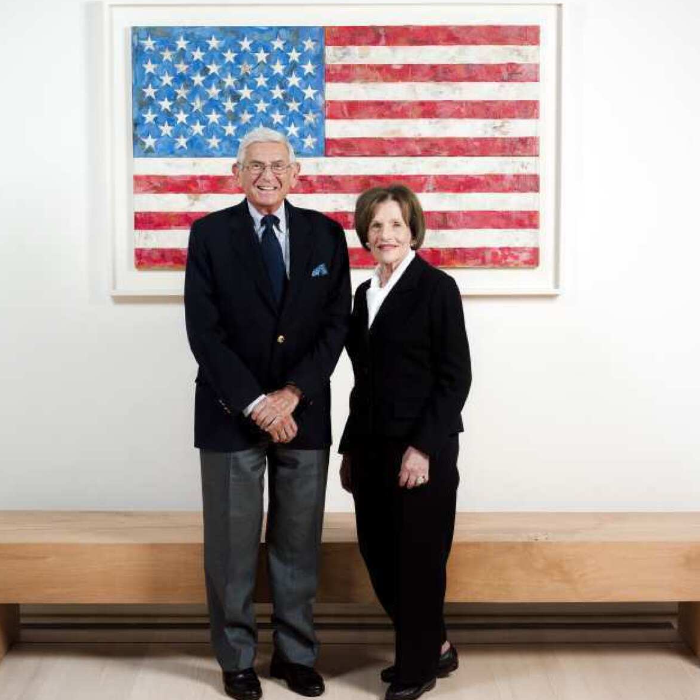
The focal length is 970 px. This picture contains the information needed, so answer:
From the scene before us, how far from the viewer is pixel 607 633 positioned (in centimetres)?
309

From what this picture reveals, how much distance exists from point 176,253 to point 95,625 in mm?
1271

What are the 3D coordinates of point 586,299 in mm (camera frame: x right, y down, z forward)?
(830, -178, 3403)

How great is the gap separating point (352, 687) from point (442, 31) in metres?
2.13

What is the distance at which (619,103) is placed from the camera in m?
3.33

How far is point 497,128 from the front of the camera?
3323mm

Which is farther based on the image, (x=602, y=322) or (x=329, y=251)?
(x=602, y=322)

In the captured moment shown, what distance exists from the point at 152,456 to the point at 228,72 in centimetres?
136

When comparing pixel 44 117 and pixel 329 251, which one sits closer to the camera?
pixel 329 251

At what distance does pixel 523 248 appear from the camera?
3.35 metres

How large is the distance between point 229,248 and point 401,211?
0.46 metres

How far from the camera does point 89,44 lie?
10.8ft

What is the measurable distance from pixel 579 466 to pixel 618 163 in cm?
108

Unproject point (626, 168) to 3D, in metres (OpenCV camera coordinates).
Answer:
(0.96, -0.63, 3.35)

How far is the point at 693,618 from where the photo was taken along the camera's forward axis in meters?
2.97

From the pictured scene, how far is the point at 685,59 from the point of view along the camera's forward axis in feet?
11.0

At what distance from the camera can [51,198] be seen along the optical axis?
3346 millimetres

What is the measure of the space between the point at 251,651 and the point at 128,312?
51.4 inches

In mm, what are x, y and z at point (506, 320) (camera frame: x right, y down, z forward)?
(550, -102, 3405)

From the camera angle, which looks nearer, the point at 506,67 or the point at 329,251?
the point at 329,251

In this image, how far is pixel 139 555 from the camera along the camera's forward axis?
2846mm
